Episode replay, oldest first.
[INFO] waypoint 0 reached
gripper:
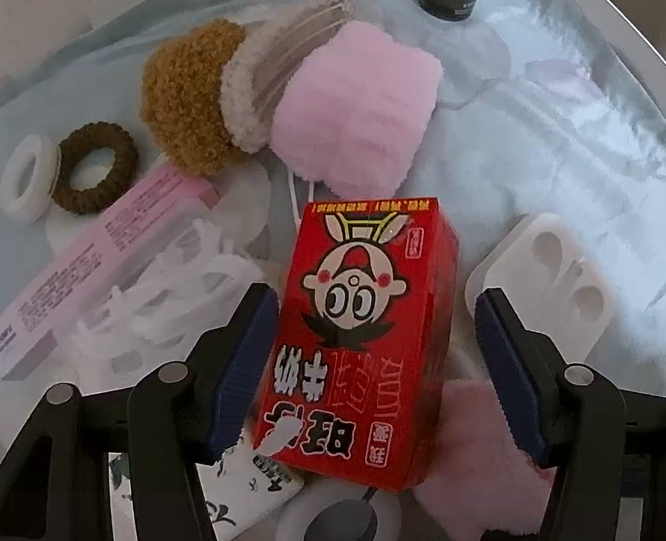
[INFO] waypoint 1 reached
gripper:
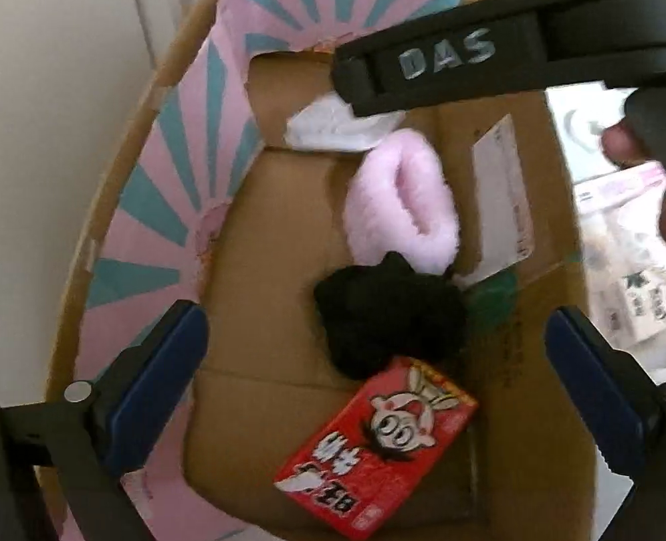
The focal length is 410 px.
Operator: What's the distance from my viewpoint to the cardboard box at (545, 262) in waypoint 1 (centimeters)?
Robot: ~15cm
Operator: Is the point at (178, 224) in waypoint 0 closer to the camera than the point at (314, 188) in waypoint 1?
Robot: yes
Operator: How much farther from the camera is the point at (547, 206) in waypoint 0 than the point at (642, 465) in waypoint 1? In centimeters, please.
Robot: 12cm
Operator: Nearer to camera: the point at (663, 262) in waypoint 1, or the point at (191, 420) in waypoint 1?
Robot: the point at (191, 420) in waypoint 1
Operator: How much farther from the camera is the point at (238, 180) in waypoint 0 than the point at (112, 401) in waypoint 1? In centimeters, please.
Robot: 9cm
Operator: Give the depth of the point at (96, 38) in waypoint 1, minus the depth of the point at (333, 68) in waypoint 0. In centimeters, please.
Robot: 9cm
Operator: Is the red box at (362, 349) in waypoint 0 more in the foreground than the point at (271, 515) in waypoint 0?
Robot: yes
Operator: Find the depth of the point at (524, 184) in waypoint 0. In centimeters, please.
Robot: ~17cm
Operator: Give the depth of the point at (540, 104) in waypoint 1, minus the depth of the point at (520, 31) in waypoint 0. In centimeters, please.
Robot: -5cm
